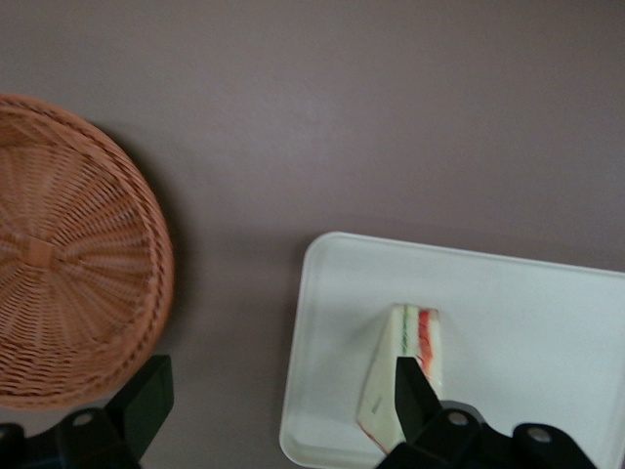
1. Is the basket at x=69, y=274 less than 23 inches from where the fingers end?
yes
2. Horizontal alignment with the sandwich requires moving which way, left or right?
right
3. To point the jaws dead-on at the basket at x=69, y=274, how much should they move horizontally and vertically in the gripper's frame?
left by 9.4 inches and down by 0.8 inches
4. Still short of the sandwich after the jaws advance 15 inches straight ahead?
no
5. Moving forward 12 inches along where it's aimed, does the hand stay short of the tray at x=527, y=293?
no
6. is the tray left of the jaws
no
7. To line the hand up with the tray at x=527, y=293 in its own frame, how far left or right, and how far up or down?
right by 9.4 inches and down by 1.7 inches
